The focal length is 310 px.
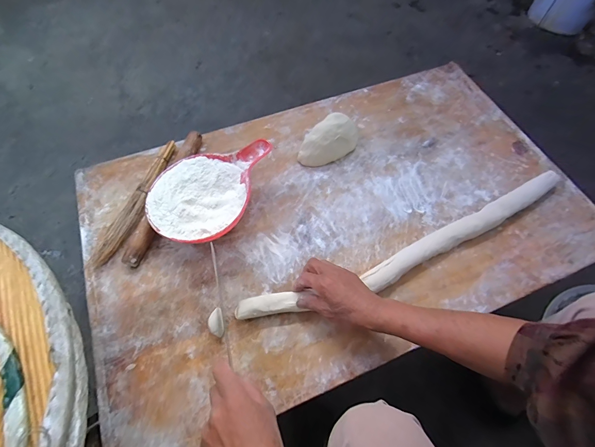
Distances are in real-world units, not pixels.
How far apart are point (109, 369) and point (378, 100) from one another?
719 mm

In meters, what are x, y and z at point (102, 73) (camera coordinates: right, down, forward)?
(-0.784, -0.602, 1.243)

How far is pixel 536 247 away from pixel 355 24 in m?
1.287

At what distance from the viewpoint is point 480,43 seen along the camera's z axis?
1422 millimetres

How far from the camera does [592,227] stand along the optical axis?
550 millimetres

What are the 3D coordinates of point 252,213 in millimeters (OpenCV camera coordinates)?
(-83, -19, 571)

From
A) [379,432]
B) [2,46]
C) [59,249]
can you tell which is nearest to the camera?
[379,432]

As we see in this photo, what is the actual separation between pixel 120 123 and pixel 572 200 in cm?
134.6

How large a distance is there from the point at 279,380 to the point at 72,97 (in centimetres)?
130.3

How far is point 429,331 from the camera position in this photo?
1.171 ft

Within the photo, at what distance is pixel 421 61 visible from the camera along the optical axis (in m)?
1.332

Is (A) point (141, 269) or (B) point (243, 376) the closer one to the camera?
(B) point (243, 376)

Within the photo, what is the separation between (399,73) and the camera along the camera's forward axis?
4.390 feet

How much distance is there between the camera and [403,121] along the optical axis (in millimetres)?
668

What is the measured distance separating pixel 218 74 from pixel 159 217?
1.082m

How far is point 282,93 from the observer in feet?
4.083

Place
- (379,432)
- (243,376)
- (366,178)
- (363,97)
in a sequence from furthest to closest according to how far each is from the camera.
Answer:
(363,97) → (366,178) → (243,376) → (379,432)

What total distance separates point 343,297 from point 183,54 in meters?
1.318

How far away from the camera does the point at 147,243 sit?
517 millimetres

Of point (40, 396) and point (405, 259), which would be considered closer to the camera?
point (40, 396)

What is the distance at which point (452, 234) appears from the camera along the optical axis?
519 mm

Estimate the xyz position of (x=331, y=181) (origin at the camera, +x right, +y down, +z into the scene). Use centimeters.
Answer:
(6.6, -8.0, 60.0)

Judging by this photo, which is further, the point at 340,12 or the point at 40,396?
the point at 340,12
